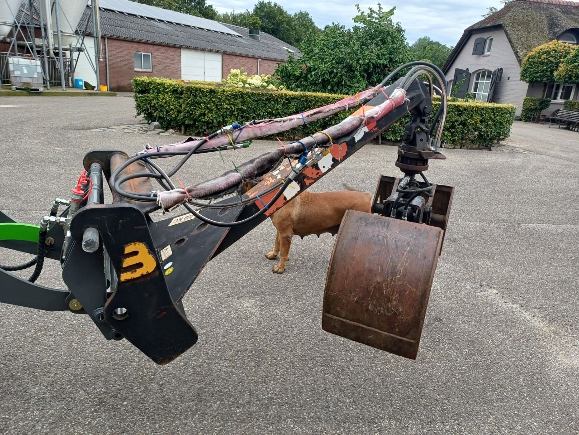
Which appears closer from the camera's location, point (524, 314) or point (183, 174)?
point (524, 314)

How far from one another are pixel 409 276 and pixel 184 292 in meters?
1.21

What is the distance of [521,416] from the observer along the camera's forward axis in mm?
2678

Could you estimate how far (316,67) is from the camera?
1266 centimetres

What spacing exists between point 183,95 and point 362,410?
10.0m

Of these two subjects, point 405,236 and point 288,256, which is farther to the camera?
point 288,256

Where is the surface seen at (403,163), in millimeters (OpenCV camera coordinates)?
(834, -391, 3123)

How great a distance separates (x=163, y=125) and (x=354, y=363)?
1023cm

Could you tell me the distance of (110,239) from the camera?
1.86 metres

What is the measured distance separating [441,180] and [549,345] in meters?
5.87

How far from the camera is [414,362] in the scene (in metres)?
3.11

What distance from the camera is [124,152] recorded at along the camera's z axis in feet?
9.77

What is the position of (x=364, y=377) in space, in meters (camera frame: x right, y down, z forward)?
(0.51, 1.09, 2.92)

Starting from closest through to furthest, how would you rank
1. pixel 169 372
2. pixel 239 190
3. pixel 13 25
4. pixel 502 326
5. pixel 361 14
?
pixel 239 190
pixel 169 372
pixel 502 326
pixel 361 14
pixel 13 25

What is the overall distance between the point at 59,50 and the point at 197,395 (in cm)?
2280

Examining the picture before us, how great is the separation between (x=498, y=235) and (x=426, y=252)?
414 cm

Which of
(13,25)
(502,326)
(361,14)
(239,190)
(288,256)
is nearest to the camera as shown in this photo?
(239,190)

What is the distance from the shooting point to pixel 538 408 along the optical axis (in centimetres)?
276

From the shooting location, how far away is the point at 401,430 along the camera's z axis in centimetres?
251

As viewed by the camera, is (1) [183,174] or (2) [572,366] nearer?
(2) [572,366]

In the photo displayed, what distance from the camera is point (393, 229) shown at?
96.3 inches

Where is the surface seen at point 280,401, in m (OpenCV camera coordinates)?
(-0.06, 1.14, 2.66)

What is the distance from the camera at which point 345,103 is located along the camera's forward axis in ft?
9.63
